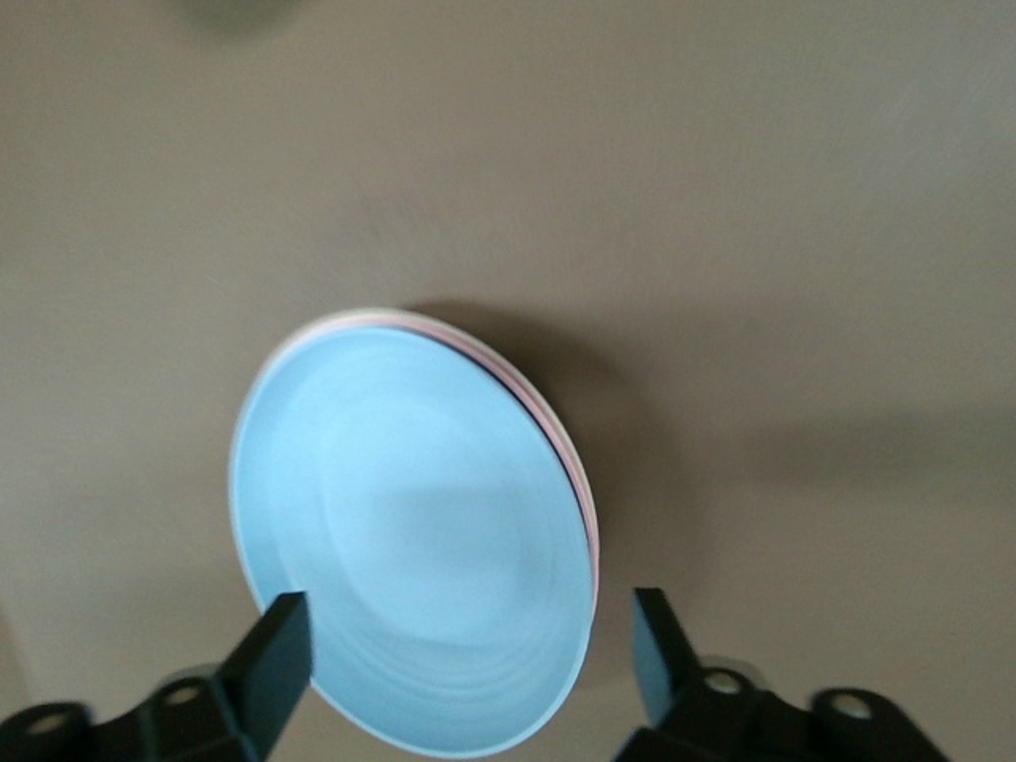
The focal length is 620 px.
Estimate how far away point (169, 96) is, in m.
0.312
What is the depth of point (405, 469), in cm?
27.9
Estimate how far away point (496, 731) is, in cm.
26.0
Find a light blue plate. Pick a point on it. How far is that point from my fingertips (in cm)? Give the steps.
Where the fingertips would meet: pixel (471, 607), depth ≈ 16.4 cm
Light blue plate: pixel (400, 492), depth ≈ 28.3 cm
Ahead = object depth - fingertip depth = 28.3 - 16.4 = 11.9 cm
Right of the fingertips ≈ -4.0 cm
Down from the fingertips ≈ -0.9 cm
Total distance = √(ahead² + right² + down²) = √(11.9² + (-4.0)² + (-0.9)²) = 12.6 cm
